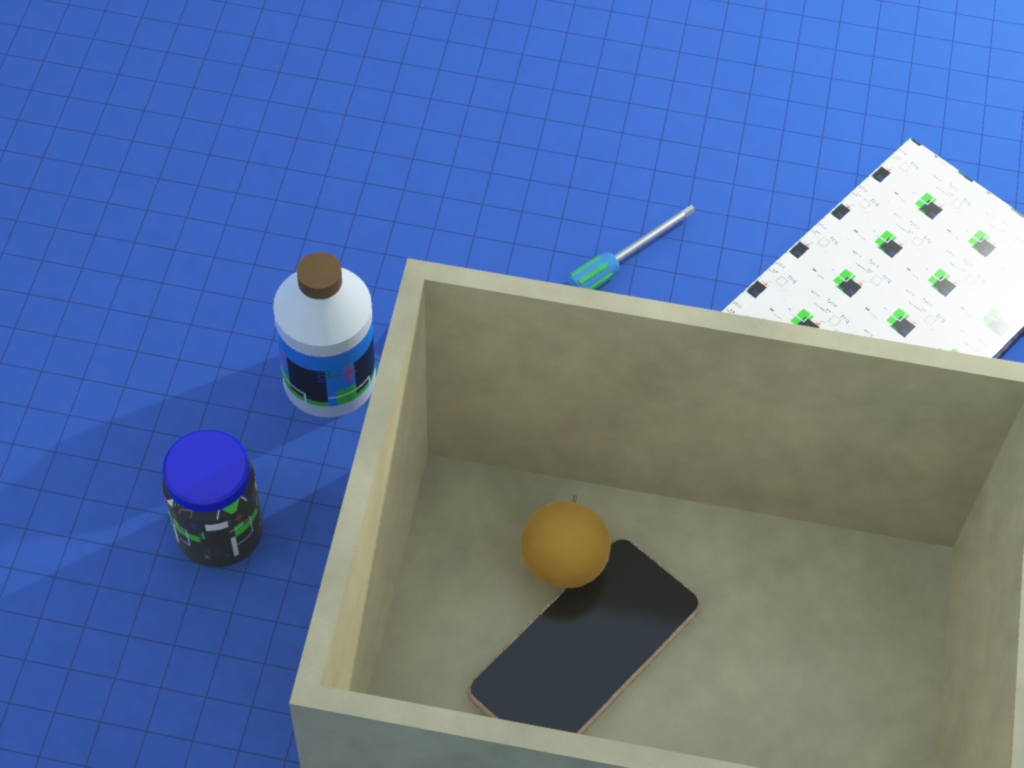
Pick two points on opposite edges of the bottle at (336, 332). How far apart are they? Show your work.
Real size ~ 6.6 cm
Endpoints: (277, 339), (372, 329)
Size in the image = sqrt((372 - 277)**2 + (339 - 329)**2) = 96 px
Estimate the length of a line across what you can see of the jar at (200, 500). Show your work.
Real size ~ 5.8 cm
Endpoints: (167, 506), (256, 491)
Size in the image = sqrt((256 - 167)**2 + (506 - 491)**2) = 90 px
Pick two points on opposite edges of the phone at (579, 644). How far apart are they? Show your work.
Real size ~ 7.8 cm
Endpoints: (543, 608), (625, 689)
Size in the image = sqrt((625 - 543)**2 + (689 - 608)**2) = 115 px
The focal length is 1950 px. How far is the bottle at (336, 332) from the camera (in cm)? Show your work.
Distance = focal length * real size / size in the image = 1950 * 6.6 / 96 = 134.1 cm
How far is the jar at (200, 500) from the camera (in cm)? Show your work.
Distance = focal length * real size / size in the image = 1950 * 5.8 / 90 = 125.7 cm
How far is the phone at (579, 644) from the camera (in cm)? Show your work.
Distance = focal length * real size / size in the image = 1950 * 7.8 / 115 = 132.3 cm
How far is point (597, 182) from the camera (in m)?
1.519
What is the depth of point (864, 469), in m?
1.291
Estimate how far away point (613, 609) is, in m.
1.315
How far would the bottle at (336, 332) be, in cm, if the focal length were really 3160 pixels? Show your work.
Distance = focal length * real size / size in the image = 3160 * 6.6 / 96 = 217.2 cm
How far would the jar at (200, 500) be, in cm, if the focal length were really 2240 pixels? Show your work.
Distance = focal length * real size / size in the image = 2240 * 5.8 / 90 = 144.4 cm
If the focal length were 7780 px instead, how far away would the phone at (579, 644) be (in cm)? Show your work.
Distance = focal length * real size / size in the image = 7780 * 7.8 / 115 = 527.7 cm
